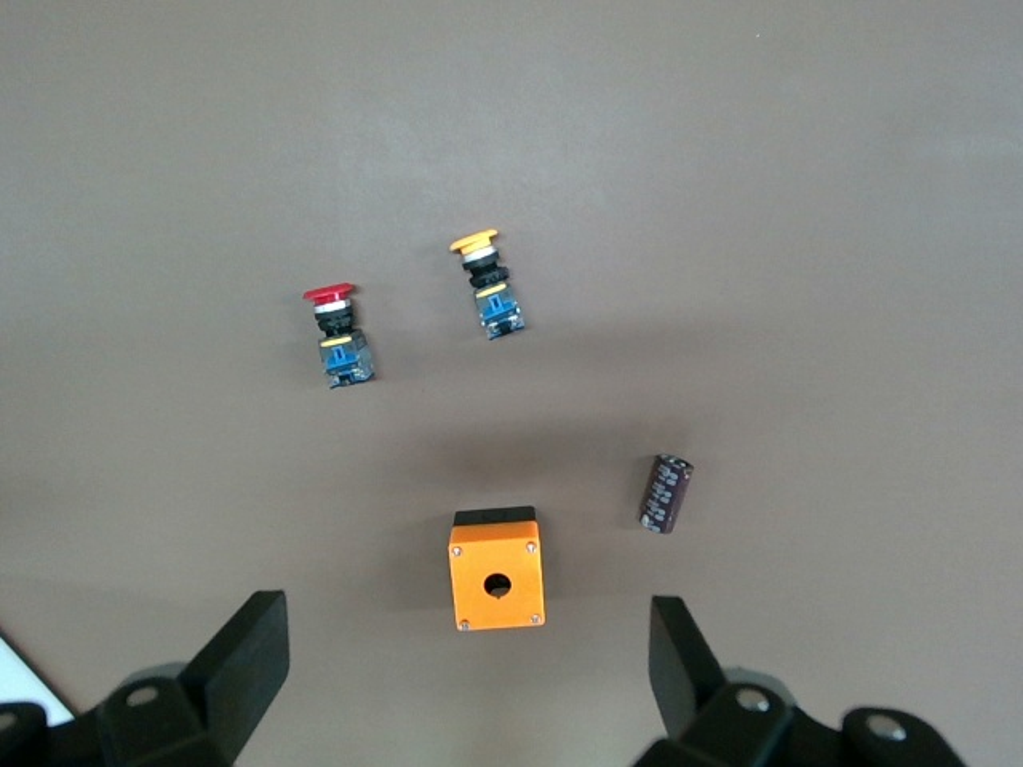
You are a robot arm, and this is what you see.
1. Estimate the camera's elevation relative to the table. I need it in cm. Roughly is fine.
51 cm
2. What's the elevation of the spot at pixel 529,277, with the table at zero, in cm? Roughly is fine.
0 cm
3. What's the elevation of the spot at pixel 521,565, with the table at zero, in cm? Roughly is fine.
6 cm
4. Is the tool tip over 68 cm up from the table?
no
